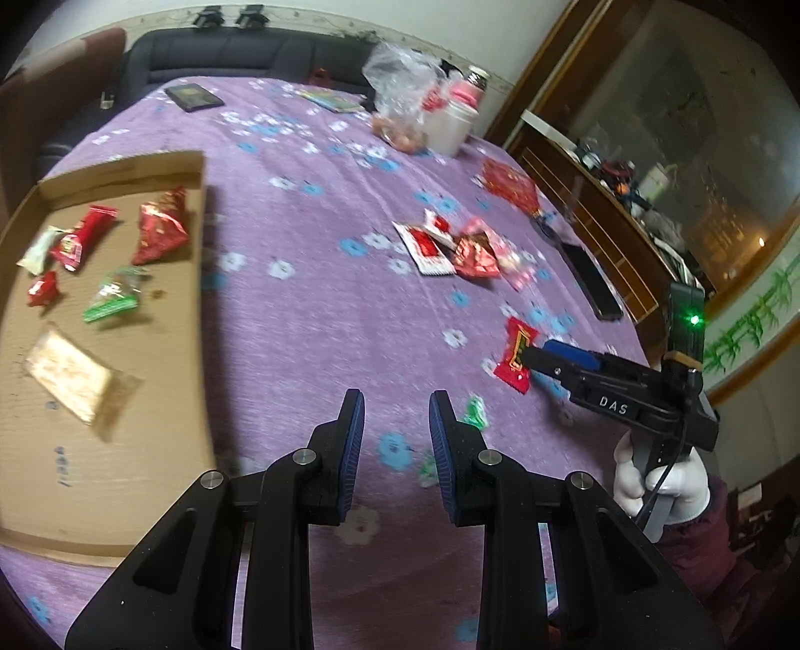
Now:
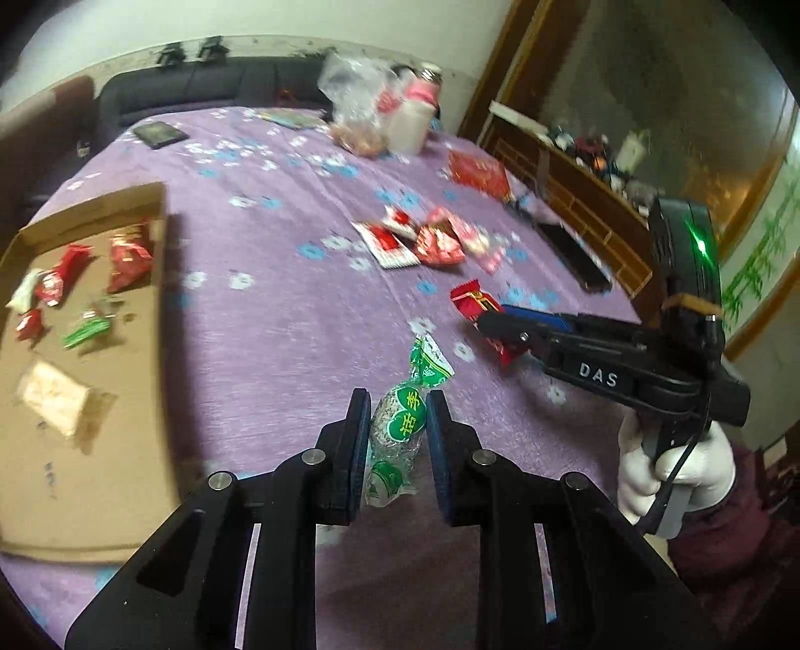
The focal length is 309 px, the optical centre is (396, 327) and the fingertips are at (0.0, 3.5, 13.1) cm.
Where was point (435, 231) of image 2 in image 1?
[474, 244]
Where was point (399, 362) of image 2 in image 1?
[433, 372]
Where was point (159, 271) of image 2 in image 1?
[195, 248]
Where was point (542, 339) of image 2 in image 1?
[572, 375]
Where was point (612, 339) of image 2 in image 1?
[625, 378]
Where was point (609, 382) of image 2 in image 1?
[621, 411]
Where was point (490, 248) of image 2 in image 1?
[520, 266]
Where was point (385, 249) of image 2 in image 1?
[424, 255]
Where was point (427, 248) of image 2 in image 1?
[464, 259]
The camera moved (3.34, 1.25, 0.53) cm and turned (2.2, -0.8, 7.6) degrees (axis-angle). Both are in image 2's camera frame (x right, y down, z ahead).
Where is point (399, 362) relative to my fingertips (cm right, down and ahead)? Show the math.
Match in image 1: (433, 372)
Lens distortion: small
With the camera's turn undone = (433, 372) rotated by (-2.2, 0.8, -7.6) degrees = (444, 379)
Shift in x = 444 - 399 = 45 px
Pixels from centre = 444 - 396 = 48 px
Depth = (focal length * move right - pixels from centre * move ahead) / shift = (309 * 3.34 - 48 * 0.53) / 45 = (1032.06 - 25.44) / 45 = 1006.62 / 45 = 22.4 cm
Right of the camera = (x - centre x) * depth / focal length = (399 - 396) * 22.4 / 309 = 0.2 cm
Down from the camera = (y - centre y) * depth / focal length = (362 - 327) * 22.4 / 309 = 2.5 cm
Offset = (right, down, depth) - fingertips = (0.2, 2.5, 22.4) - (0.0, 3.5, 13.1) = (0.2, -1.0, 9.3) cm
Is that point where the fingertips would close? no
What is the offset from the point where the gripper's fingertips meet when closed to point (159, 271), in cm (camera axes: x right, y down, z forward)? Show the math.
Match in image 1: (195, 248)
Lens distortion: too large to triangulate
Estimated depth ≈ 15.8 cm
Right of the camera ≈ -15.8 cm
Down from the camera ≈ -3.7 cm
Offset = (right, down, depth) - fingertips = (-15.8, -3.7, 15.8) - (0.0, 3.5, 13.1) = (-15.8, -7.2, 2.7) cm
Is that point where the fingertips would close? no
